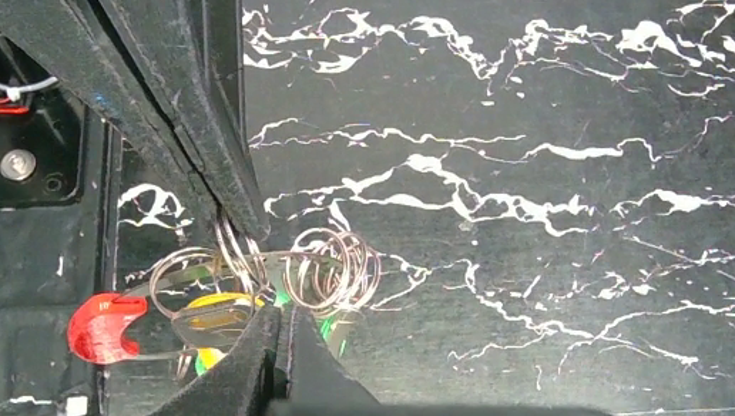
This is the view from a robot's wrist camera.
<question>How far is pixel 486,368 from me, looking through this camera (cm)? Answer in JSON.</question>
<answer>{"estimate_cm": 34.0}</answer>
<question>Is pixel 576,329 nearer to the camera than pixel 475,61, or the other way round? Answer in JSON.</question>
<answer>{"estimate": "pixel 576,329"}</answer>
<question>camera to pixel 277,71 distance pls
Give it in cm. Answer in JSON.</question>
<answer>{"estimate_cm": 40.0}</answer>
<question>how far away is pixel 116,174 from the camera in this shot
Give it in cm. Answer in JSON.</question>
<answer>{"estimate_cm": 35.6}</answer>
<question>Tell me the distance from the viewpoint to pixel 465,227. Give it in cm. Answer in JSON.</question>
<answer>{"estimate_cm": 37.3}</answer>
